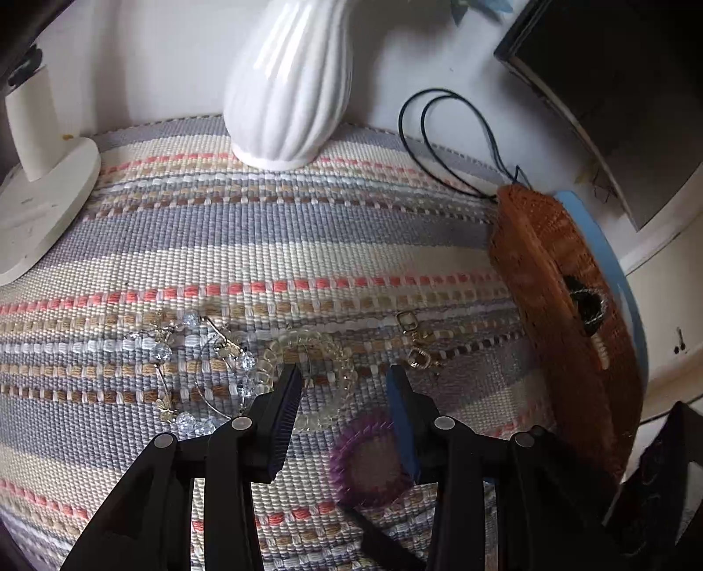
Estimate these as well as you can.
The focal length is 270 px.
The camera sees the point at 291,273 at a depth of 15.8 cm.
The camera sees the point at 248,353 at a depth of 13.0 cm.
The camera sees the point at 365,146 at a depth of 24.3 cm.
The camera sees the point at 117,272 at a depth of 11.8 cm.
